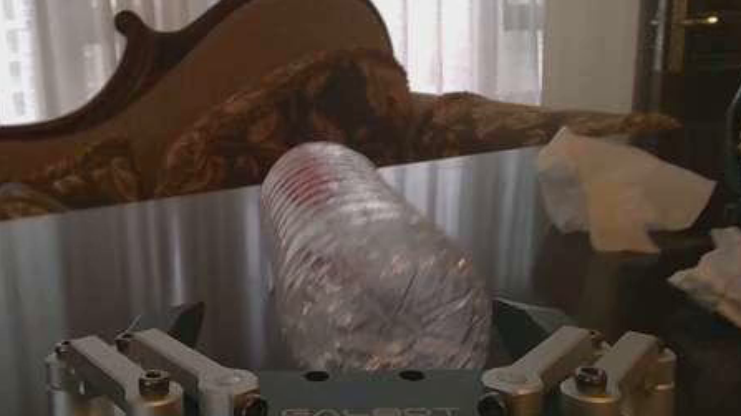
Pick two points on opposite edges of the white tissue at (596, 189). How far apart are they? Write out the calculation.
Physical size ~ 9.0 cm
Edge pixels: (537, 163), (684, 228)
Size in the image = sqrt((684 - 537)**2 + (228 - 163)**2) = 161 px
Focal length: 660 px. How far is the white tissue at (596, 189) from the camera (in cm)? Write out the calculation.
Distance = focal length * physical size / size in the image = 660 * 9.0 / 161 = 36.9 cm
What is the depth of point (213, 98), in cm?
166.2
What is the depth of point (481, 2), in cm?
294.0
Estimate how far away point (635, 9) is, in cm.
213.2
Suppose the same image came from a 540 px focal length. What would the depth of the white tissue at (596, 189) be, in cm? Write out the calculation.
Distance = focal length * physical size / size in the image = 540 * 9.0 / 161 = 30.2 cm
